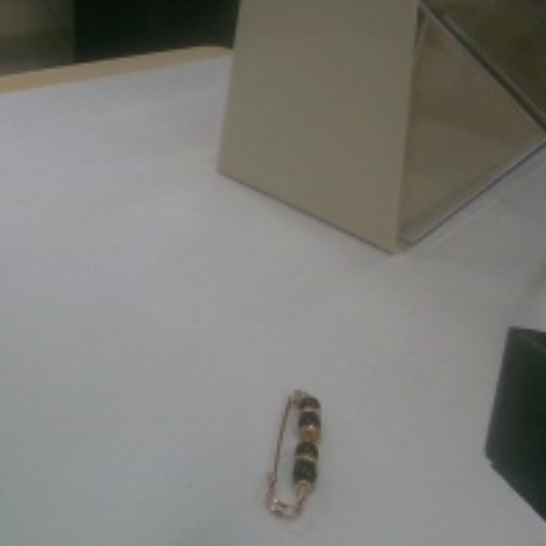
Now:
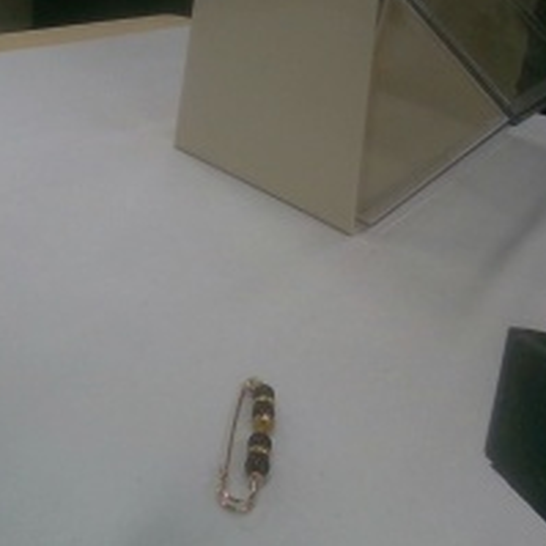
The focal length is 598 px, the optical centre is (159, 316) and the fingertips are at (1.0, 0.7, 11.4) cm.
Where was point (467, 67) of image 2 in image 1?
[507, 88]
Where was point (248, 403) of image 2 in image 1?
[295, 414]
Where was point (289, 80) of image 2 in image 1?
[330, 105]
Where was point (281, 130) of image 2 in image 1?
[322, 153]
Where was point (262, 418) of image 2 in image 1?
[308, 428]
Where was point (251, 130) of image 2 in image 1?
[292, 154]
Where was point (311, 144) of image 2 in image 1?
[352, 166]
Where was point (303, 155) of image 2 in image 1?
[344, 177]
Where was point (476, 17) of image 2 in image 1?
[515, 40]
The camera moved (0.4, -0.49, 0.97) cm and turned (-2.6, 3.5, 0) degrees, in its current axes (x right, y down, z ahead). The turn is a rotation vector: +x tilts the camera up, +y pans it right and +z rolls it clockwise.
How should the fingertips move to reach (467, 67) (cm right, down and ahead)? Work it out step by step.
Match in image 1: (507, 88)
Lens distortion: small
Without the rotation = (507, 88) rotated by (2.6, -3.5, 0) degrees = (465, 64)
Disparity in y = 64 - 67 = -3 px, too small to triangulate
Depth ~ 24.6 cm
Right of the camera ~ 12.8 cm
Down from the camera ~ -10.4 cm
Offset = (right, down, depth) - fingertips = (12.8, -10.4, 24.6) - (1.0, 0.7, 11.4) = (11.8, -11.1, 13.2) cm
Between the fingers? no
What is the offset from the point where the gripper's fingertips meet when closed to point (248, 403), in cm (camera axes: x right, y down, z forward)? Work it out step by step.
Match in image 1: (295, 414)
Lens distortion: small
Without the rotation = (295, 414) rotated by (2.6, -3.5, 0) degrees = (256, 385)
Disparity in y = 385 - 403 = -18 px
Pixels from centre = 385 - 316 = 69 px
Depth = (focal length * move down - pixels from centre * move ahead) / disparity = (598 * (-0.49) - 69 * 0.97) / (-18) = (-293.02 - 66.93) / (-18) = -359.95 / (-18) = 20.0 cm
Right of the camera = (x - centre x) * depth / focal length = (248 - 159) * 20.0 / 598 = 3.0 cm
Down from the camera = (y - centre y) * depth / focal length = (403 - 316) * 20.0 / 598 = 2.9 cm
Offset = (right, down, depth) - fingertips = (3.0, 2.9, 20.0) - (1.0, 0.7, 11.4) = (2.0, 2.2, 8.6) cm
Between the fingers? no
